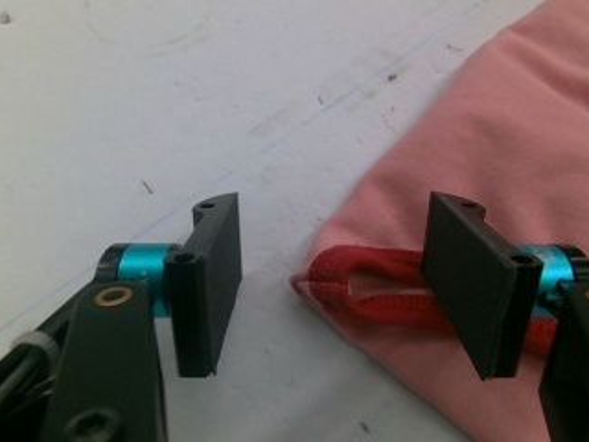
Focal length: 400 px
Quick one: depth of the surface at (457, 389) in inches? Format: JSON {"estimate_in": 3.8}
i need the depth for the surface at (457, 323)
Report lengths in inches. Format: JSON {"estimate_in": 3.2}
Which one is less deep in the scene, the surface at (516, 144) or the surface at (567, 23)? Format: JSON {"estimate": "surface at (516, 144)"}
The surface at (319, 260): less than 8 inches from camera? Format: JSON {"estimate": true}
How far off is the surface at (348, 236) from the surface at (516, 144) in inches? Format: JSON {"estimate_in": 2.1}
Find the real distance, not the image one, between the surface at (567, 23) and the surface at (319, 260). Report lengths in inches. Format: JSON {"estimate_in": 5.0}
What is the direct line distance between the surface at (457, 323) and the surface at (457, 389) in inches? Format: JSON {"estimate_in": 1.0}
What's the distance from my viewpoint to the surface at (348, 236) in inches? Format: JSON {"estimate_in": 4.0}
